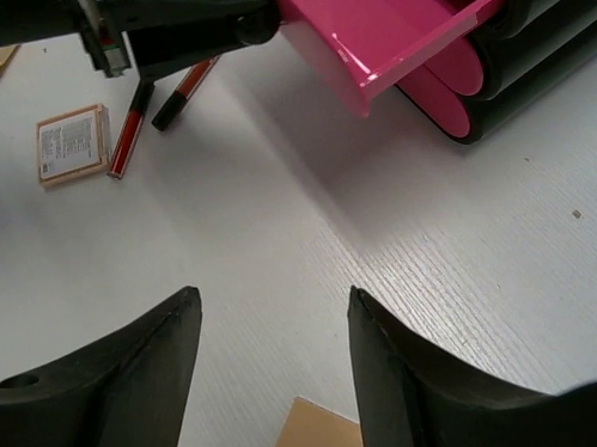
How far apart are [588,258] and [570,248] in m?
0.014

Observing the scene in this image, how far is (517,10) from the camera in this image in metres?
0.240

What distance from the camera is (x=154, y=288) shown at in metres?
0.386

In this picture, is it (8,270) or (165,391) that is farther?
(8,270)

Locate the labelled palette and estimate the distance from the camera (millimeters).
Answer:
[72, 142], 440 millimeters

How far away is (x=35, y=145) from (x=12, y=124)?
0.041 m

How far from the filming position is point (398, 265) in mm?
359

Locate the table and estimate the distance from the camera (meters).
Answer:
[273, 301], 0.366 meters

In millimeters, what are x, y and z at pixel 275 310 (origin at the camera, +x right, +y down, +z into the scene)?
(-18, 68, 363)

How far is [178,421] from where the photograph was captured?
12.2 cm

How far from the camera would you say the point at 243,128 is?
1.395 feet

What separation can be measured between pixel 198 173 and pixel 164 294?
0.110m

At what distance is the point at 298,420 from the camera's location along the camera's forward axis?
0.329 meters

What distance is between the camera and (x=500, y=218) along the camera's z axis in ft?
1.180

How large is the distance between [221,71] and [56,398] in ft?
1.398

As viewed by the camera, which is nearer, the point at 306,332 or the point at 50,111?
the point at 306,332

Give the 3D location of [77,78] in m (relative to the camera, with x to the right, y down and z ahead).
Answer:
(-0.226, -0.148, 0.480)

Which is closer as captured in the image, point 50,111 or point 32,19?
point 32,19

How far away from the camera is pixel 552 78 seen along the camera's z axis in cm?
35.1
